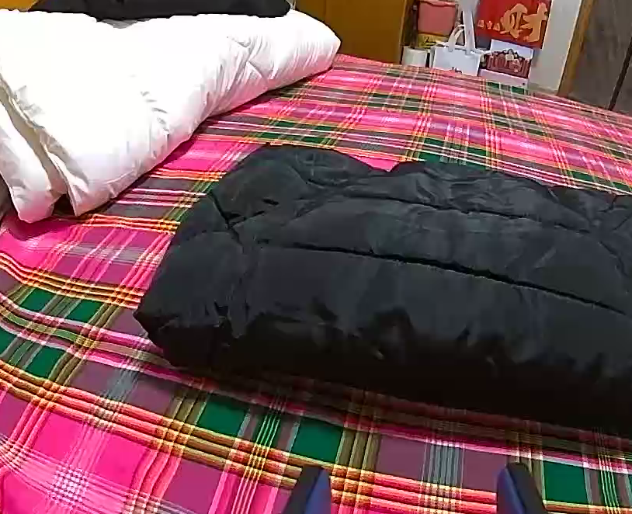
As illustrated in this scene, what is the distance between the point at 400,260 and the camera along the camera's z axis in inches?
13.31

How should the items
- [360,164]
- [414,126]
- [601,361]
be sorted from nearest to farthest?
[601,361]
[360,164]
[414,126]

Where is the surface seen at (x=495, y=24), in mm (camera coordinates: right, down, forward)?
(918, -1361, 2343)

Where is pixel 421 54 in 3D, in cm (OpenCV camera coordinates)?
(50.3, -110.1, 236.0)

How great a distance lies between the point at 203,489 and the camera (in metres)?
0.299

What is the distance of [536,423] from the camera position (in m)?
0.340

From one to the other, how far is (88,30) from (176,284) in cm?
58.0

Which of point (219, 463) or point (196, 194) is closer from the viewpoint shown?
point (219, 463)

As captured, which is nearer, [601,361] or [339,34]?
[601,361]

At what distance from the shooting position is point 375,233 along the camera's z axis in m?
0.358

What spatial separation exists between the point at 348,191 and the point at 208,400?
211 millimetres

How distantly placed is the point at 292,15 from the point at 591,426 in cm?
109.6

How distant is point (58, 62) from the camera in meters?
0.595

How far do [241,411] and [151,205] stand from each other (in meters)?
0.374

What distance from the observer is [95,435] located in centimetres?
33.4

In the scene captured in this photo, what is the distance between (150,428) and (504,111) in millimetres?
1000

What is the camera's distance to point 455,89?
113.9 centimetres

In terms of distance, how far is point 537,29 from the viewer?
2277 millimetres

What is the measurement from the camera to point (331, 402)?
0.365 meters

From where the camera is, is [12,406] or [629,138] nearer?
[12,406]

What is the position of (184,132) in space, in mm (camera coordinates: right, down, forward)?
(-217, -206, 741)

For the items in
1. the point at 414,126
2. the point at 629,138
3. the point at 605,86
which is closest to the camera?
the point at 414,126

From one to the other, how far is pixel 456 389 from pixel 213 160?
551 mm
